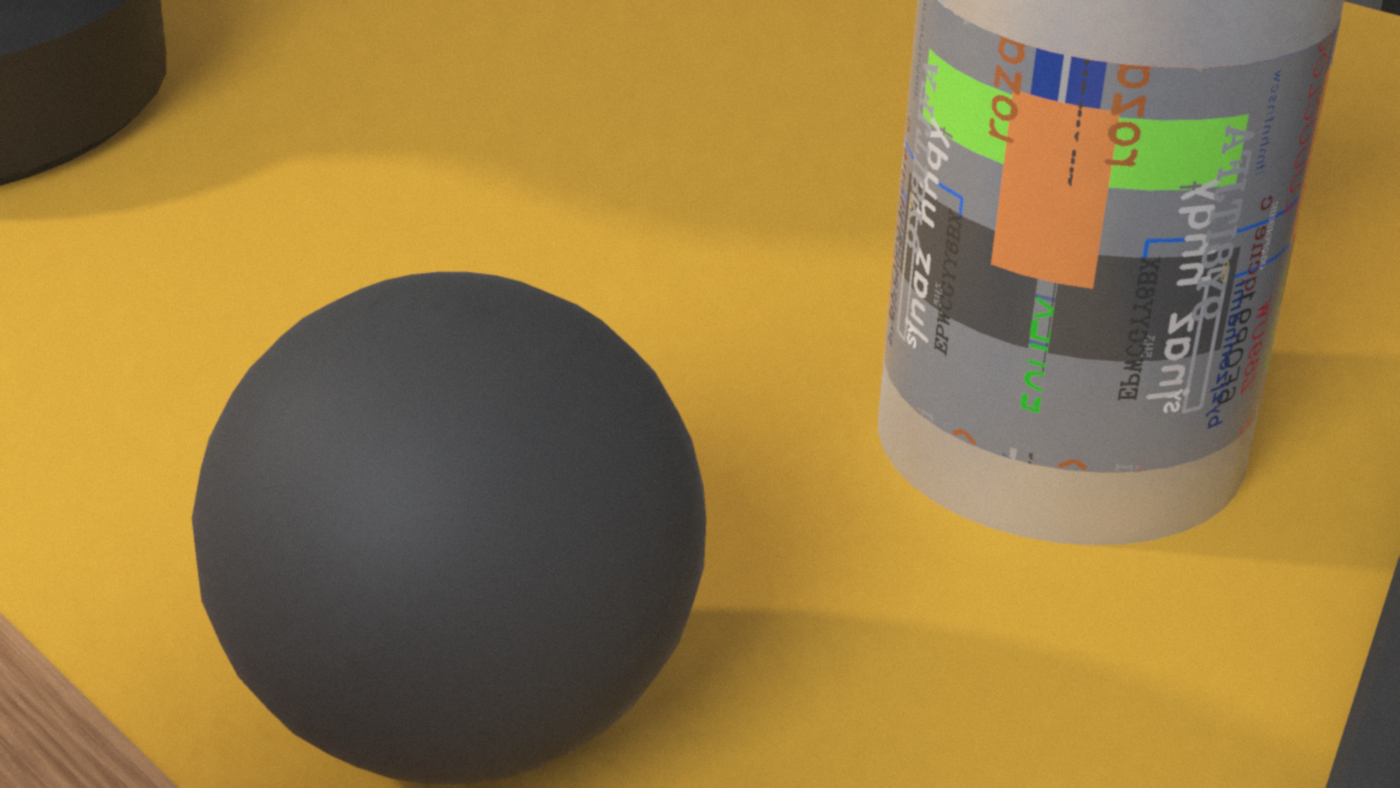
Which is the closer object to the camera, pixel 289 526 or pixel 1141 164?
pixel 289 526

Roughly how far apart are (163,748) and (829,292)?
0.176 metres

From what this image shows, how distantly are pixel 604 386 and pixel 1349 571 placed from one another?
149 mm

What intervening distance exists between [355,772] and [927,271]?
12.5 centimetres

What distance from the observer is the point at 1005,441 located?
0.356 m

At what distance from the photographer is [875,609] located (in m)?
0.346

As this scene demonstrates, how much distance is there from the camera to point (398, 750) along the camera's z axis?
0.913 ft

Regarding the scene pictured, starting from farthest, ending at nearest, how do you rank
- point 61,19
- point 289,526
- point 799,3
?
1. point 799,3
2. point 61,19
3. point 289,526

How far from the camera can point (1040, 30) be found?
0.319 meters

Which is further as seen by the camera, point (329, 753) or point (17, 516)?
point (17, 516)

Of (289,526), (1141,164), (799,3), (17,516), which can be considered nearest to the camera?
(289,526)

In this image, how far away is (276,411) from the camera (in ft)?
0.903

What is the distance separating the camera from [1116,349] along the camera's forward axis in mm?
342

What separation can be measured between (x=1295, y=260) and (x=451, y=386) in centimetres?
24.3

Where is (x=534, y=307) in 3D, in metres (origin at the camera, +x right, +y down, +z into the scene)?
(-0.022, -0.012, 0.286)

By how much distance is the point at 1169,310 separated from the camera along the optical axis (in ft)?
1.112

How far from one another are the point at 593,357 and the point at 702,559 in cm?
3.5

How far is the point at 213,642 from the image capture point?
1.091 feet

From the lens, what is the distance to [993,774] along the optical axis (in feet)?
1.028

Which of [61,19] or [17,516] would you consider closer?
[17,516]

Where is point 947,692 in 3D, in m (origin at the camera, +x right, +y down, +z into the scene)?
(0.038, 0.046, 0.329)

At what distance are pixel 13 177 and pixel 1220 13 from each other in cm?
26.8

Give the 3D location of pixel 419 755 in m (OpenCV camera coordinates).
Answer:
(-0.037, 0.047, 0.279)
